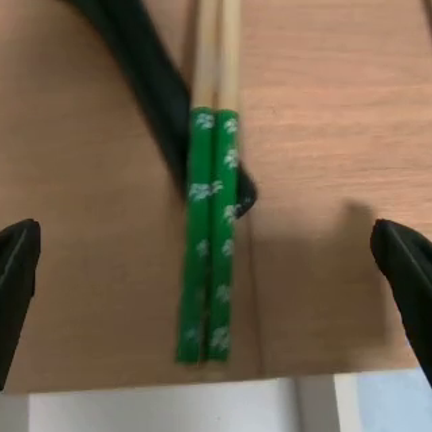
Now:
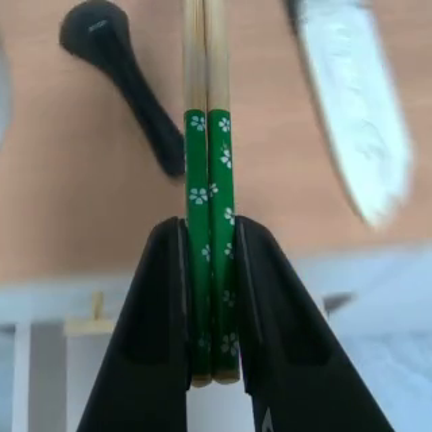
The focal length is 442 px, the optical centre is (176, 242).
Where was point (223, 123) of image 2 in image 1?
moved
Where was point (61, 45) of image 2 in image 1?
out of view
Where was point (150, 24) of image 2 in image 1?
out of view
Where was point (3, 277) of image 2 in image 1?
out of view
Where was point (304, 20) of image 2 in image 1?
out of view
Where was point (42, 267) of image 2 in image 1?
out of view
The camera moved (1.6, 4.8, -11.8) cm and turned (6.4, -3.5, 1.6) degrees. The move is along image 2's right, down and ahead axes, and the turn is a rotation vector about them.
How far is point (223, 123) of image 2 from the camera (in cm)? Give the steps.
Match in image 1: it moved, so can't triangulate
Estimated depth ≈ 13.9 cm
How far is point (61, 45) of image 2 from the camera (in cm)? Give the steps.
Match in image 1: out of view, so can't triangulate
Estimated depth ≈ 30.3 cm
